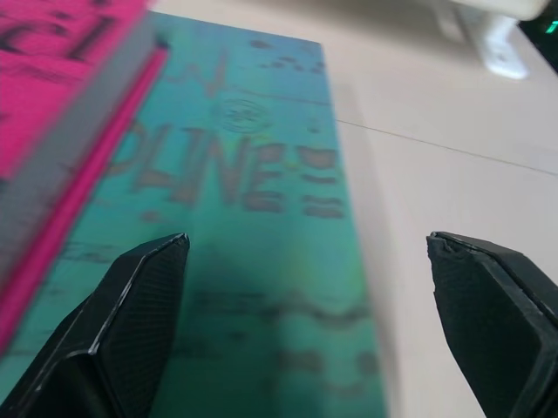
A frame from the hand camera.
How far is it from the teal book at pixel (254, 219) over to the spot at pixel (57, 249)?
61 mm
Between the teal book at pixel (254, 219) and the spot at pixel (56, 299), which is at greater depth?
the teal book at pixel (254, 219)
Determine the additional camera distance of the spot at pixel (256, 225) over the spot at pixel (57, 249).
21 mm
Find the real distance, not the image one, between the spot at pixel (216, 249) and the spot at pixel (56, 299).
46 mm
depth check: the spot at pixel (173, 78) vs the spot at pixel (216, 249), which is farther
the spot at pixel (173, 78)
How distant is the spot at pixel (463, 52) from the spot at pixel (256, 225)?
362 mm
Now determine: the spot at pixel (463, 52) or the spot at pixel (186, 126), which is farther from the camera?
the spot at pixel (463, 52)
